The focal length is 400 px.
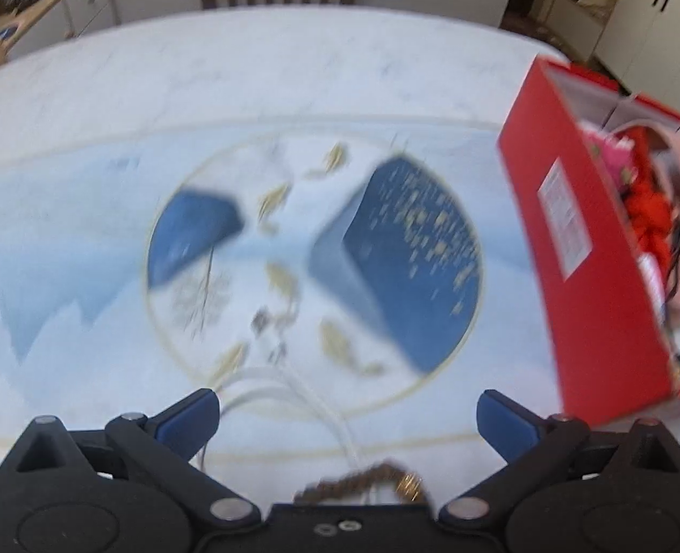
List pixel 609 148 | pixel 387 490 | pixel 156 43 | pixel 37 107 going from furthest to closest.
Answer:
pixel 156 43 > pixel 37 107 > pixel 609 148 > pixel 387 490

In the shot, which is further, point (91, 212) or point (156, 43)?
point (156, 43)

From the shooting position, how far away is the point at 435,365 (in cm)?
23.1

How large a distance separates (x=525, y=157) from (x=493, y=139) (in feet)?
0.242

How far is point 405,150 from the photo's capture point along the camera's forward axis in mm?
326

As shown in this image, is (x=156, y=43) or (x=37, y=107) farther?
(x=156, y=43)

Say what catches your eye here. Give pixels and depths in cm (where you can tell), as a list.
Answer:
- brown beaded string (359, 481)
- red cardboard box (601, 277): 18.9 cm
- white cable (273, 391)

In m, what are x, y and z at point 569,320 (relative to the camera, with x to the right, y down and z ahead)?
(0.145, 0.026, 0.223)

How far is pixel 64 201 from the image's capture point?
0.912 feet

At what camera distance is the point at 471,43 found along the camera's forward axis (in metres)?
0.463

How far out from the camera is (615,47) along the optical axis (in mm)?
1660

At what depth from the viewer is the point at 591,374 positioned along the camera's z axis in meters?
0.193

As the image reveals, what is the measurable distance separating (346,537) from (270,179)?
0.905 feet

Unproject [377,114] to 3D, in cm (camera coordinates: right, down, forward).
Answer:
(3.3, -15.0, 35.0)

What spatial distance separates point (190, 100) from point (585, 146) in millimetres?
342

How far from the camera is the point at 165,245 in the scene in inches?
10.29

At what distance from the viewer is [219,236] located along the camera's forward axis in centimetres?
26.8

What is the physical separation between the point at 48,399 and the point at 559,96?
1.285 ft
